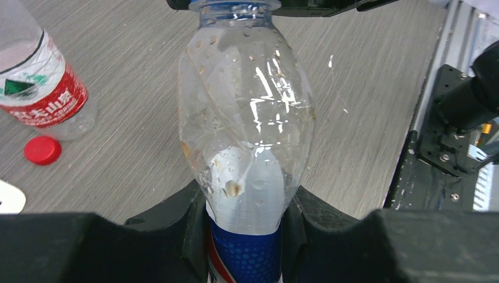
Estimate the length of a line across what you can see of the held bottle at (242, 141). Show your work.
True size ≈ 4.7 cm
Opposite edges: (181, 141), (310, 141)
Size in the image = 310 − 181 = 129 px
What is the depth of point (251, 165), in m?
0.079
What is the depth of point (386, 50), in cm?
43.6
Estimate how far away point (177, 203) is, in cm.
9.1
